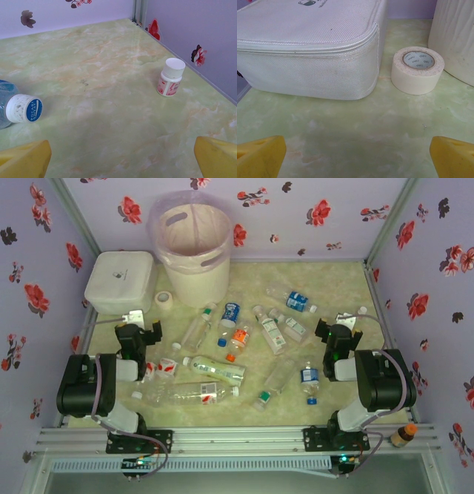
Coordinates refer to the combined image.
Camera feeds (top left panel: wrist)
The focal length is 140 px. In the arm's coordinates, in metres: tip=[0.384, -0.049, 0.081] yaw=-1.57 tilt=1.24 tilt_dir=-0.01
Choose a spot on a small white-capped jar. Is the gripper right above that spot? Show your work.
Small white-capped jar: at (171, 78)
Where the gripper would land: (122, 177)
Gap right in the image ~ 0.068 m
Gap up in the image ~ 0.105 m
Image right, in the arm's axes = (cos(yaw), sin(yaw)) = (cos(-1.57), sin(-1.57)) = (0.001, -1.000)
Image up, in the arm's axes = (-sin(yaw), cos(yaw)) = (1.000, 0.001)
Move = gap right * image right + gap up * image up = 0.068 * (0.001, -1.000) + 0.105 * (1.000, 0.001) = (0.105, -0.068) m
New position = tip + move = (0.384, -0.049) + (0.105, -0.068) = (0.489, -0.117) m
Length of the move = sqrt(0.105**2 + (-0.068)**2) = 0.125 m
Lined up (within 0.02 m)? 0.125 >= 0.02, so no
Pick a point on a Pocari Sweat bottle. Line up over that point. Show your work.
Pocari Sweat bottle: at (14, 107)
Where the gripper would land: (122, 177)
Gap right in the image ~ -0.107 m
Gap up in the image ~ 0.051 m
Image right, in the arm's axes = (cos(yaw), sin(yaw)) = (cos(-1.57), sin(-1.57)) = (0.001, -1.000)
Image up, in the arm's axes = (-sin(yaw), cos(yaw)) = (1.000, 0.001)
Move = gap right * image right + gap up * image up = -0.107 * (0.001, -1.000) + 0.051 * (1.000, 0.001) = (0.051, 0.107) m
New position = tip + move = (0.384, -0.049) + (0.051, 0.107) = (0.435, 0.058) m
Length of the move = sqrt(0.051**2 + 0.107**2) = 0.119 m
Lined up before moving (within 0.02 m)? 0.119 >= 0.02, so no
